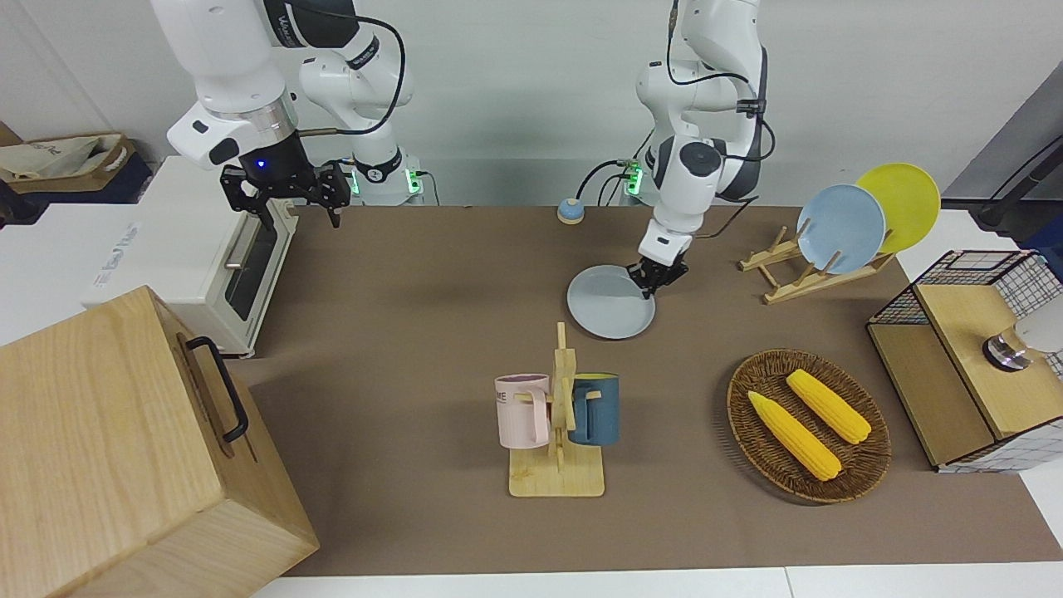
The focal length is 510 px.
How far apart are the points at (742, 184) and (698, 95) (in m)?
0.375
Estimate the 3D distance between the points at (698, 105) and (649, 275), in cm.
45.5
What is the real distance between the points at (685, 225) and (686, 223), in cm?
0.5
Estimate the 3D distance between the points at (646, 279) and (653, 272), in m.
0.054
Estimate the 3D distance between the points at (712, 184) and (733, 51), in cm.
22.6
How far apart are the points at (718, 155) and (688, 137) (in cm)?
9.8
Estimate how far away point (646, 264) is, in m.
0.994
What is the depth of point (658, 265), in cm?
97.1
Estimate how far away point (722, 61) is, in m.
0.854
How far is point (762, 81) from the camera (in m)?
0.855
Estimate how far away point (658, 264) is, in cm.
96.8
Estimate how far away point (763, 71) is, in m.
0.850
